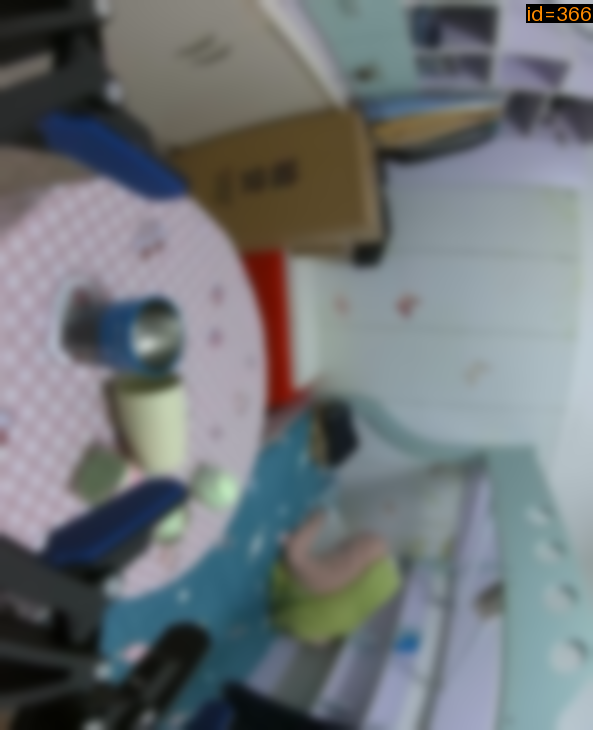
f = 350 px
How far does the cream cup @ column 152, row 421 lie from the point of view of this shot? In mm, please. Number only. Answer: 334
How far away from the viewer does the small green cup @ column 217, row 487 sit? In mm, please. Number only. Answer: 470
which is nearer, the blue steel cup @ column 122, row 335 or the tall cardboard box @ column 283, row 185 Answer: blue steel cup
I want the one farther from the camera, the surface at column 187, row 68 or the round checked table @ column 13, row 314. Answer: surface at column 187, row 68
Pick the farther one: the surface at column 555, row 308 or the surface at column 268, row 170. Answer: surface at column 555, row 308
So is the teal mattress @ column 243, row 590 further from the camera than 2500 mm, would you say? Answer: No.
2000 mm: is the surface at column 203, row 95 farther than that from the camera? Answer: No.
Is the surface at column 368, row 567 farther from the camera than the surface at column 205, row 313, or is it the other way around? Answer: surface at column 368, row 567
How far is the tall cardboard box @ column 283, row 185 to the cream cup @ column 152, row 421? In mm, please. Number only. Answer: 1016
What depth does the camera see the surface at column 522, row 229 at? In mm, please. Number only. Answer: 1387
